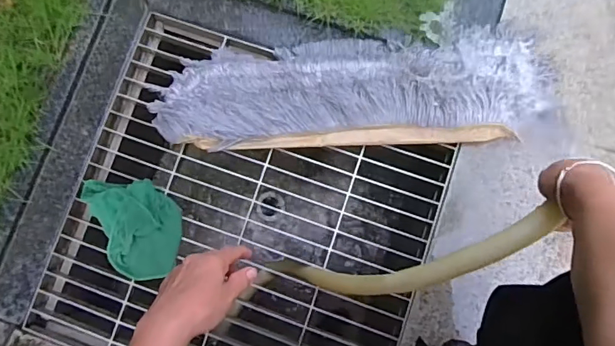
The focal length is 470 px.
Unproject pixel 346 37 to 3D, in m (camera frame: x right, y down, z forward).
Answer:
(0.067, -0.237, 0.831)

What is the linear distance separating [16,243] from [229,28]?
528 millimetres

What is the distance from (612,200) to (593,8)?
1.851 feet

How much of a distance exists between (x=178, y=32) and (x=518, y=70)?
0.584 m

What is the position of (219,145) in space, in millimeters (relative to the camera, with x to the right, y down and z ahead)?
(-148, -45, 771)

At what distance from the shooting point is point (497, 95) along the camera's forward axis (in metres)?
0.774

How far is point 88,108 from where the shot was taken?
0.815m

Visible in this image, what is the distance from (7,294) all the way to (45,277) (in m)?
0.068

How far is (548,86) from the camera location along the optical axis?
77.3 centimetres

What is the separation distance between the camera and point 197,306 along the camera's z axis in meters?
0.423

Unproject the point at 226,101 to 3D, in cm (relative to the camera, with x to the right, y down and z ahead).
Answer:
(-13.6, -11.9, 77.1)

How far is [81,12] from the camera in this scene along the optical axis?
31.26 inches

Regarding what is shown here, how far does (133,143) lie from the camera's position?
0.851 meters

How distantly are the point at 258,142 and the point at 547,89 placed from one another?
1.535 feet

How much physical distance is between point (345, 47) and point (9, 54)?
0.567m

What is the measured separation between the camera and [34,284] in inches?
29.94

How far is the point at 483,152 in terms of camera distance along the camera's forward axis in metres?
0.791

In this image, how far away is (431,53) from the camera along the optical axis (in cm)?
77.5
